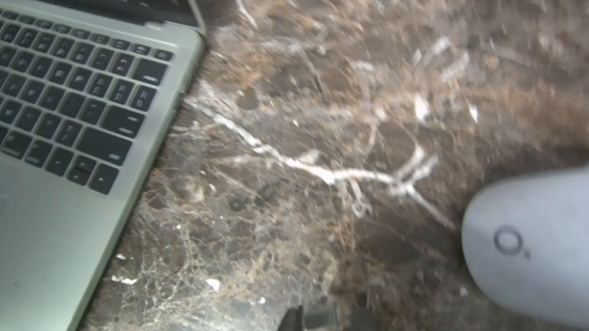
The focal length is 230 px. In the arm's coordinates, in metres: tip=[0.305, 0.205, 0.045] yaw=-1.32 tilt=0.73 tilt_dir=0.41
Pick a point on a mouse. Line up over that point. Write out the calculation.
Mouse: at (557, 250)
Where the gripper would land: (334, 299)
Error right in the image ≈ 0.096 m
Error up in the image ≈ 0.025 m
Image right, in the arm's axes = (cos(yaw), sin(yaw)) = (cos(-1.32), sin(-1.32)) = (0.248, -0.969)
Image up, in the arm's axes = (-sin(yaw), cos(yaw)) = (0.969, 0.248)
Move = error right × image right + error up × image up = 0.096 × (0.248, -0.969) + 0.025 × (0.969, 0.248) = (0.048, -0.087) m
Target = tip + move = (0.305, 0.205) + (0.048, -0.087) = (0.353, 0.118) m
Length of the move = √(0.048² + (-0.087)²) = 0.099 m
Lined up to begin with (within 0.02 m)? 0.099 ≥ 0.02, so no
